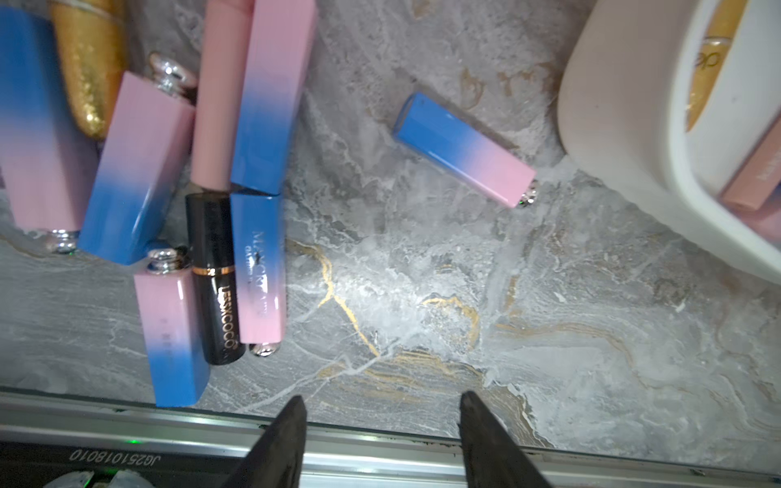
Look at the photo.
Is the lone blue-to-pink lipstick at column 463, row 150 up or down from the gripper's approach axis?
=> You'd move up.
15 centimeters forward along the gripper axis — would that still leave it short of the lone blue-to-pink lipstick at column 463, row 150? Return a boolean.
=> false
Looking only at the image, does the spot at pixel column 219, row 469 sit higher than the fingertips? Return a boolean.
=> False.
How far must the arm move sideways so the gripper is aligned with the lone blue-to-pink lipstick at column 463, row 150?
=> I'd say 3.6 centimeters right.
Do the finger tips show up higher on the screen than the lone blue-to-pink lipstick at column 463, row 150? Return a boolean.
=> False.
